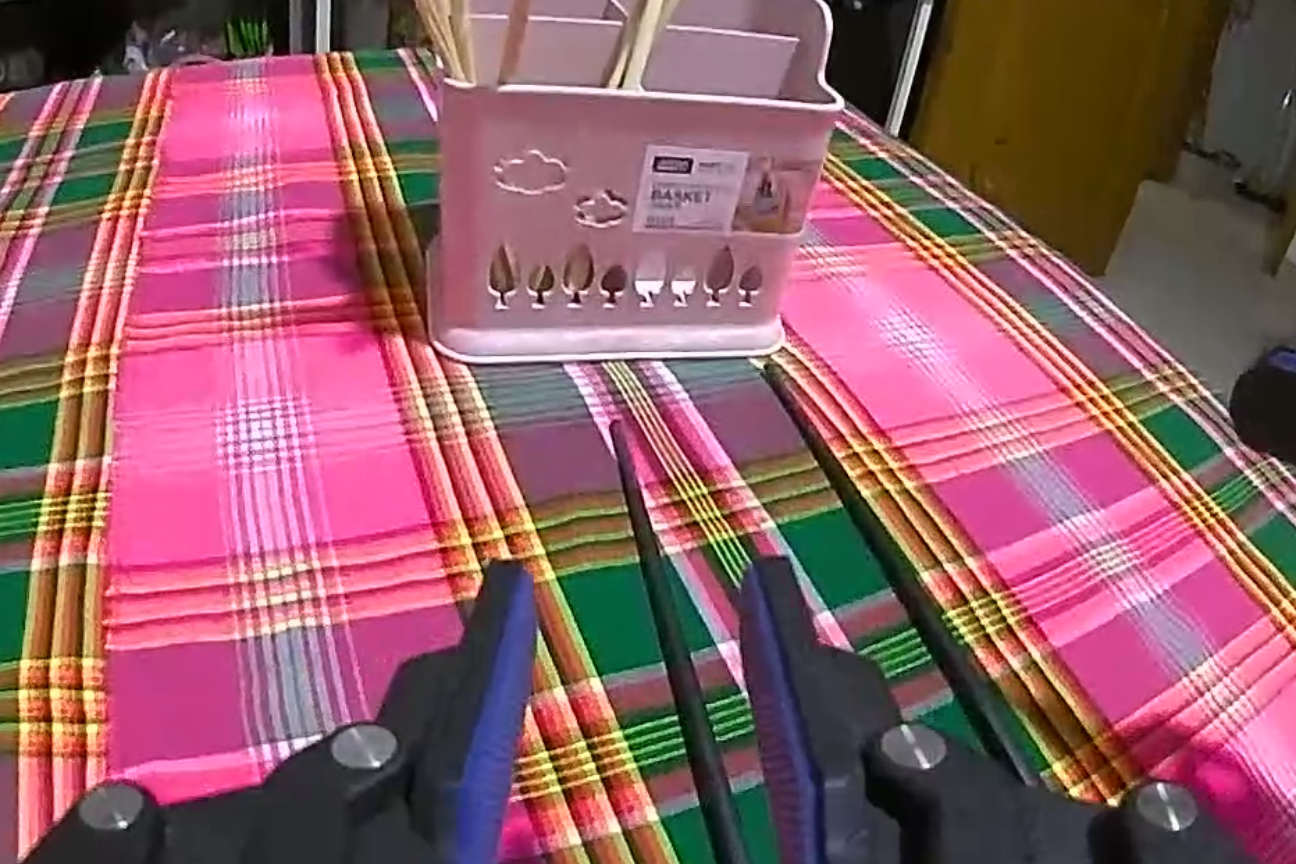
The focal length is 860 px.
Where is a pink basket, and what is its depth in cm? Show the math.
Pixel: (611, 226)
Edges: (441, 153), (818, 174)
Apparent size = √((818 − 441)² + (174 − 153)²) = 378 px
Actual size ≈ 13.8 cm
Depth = focal length × actual size / apparent size = 860 × 13.8 / 378 = 31.4 cm
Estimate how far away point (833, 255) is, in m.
0.438
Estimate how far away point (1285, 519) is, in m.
0.311
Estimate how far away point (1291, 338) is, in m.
2.098
